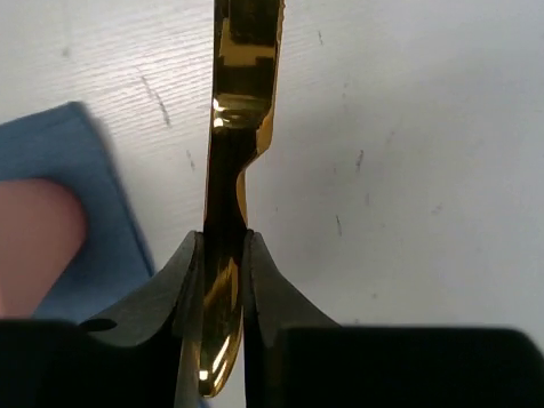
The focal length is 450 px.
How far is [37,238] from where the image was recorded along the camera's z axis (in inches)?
8.10

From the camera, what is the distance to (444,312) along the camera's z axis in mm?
308

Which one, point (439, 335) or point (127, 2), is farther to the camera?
point (127, 2)

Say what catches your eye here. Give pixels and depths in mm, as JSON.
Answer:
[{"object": "gold knife", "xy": [244, 49], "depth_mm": 124}]

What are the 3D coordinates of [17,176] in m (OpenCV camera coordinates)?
(-0.159, -0.017, 0.270)

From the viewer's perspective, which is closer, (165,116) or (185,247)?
(185,247)

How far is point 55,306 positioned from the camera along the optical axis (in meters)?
0.29

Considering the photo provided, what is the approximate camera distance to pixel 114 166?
0.896 feet

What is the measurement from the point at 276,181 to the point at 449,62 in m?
0.12

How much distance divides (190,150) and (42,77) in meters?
0.10

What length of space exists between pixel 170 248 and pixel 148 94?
0.322 ft

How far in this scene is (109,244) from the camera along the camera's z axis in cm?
28.3

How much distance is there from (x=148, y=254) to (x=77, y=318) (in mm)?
68

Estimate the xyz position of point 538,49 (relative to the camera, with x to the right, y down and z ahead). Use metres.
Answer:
(0.157, -0.091, 0.268)

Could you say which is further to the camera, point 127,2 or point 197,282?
point 127,2

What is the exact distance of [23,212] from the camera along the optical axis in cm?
20.5

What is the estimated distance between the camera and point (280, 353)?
0.109 ft

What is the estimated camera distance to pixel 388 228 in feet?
0.96
